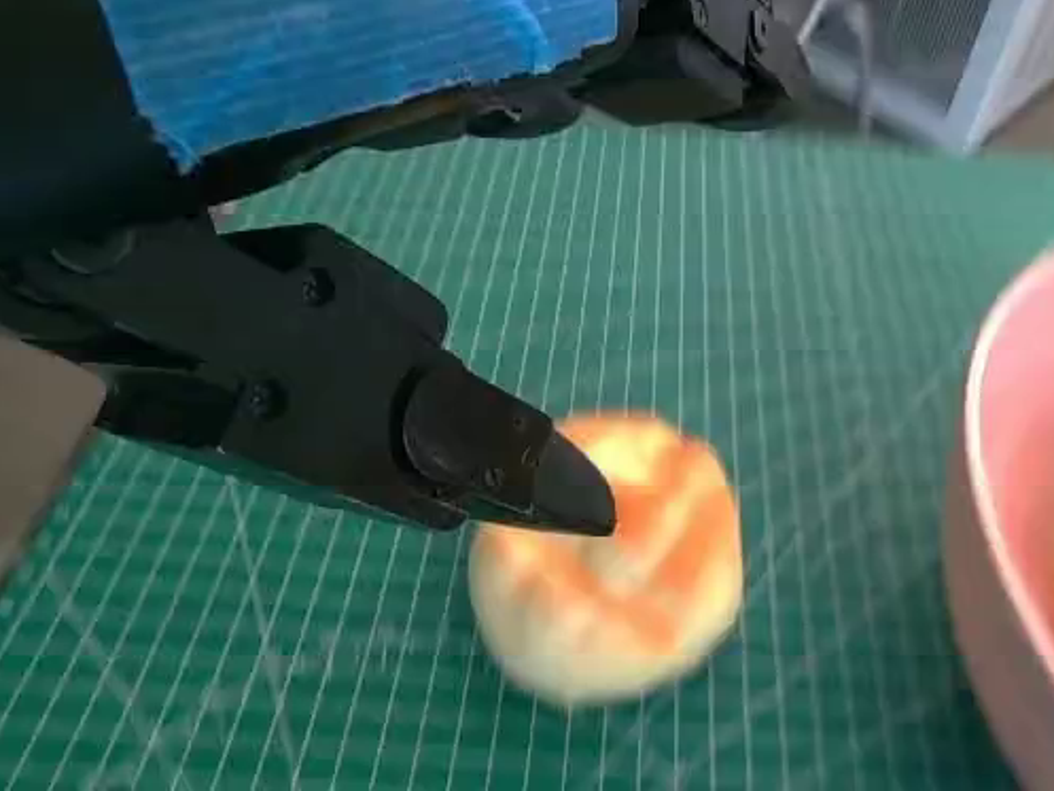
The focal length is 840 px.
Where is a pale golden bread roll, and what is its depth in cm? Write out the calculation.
Location: (590, 620)
Endpoints: (470, 570), (738, 548)
Size in the image = √((738 - 470)² + (570 - 548)²) = 269 px
Physical size ≈ 6.9 cm
Distance = focal length · physical size / size in the image = 840 · 6.9 / 269 = 21.5 cm
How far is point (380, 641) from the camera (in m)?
0.233
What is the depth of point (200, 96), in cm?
5.4
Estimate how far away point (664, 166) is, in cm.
39.0
